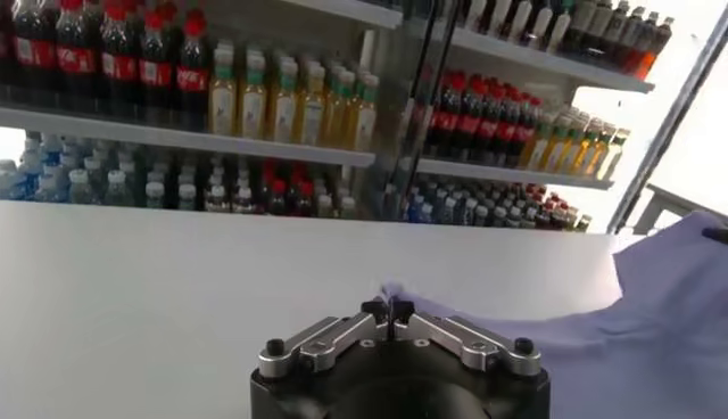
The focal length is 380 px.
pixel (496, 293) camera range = 431 millimeters
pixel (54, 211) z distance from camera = 377 millimeters
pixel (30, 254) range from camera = 320 millimeters
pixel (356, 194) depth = 1182 millimeters
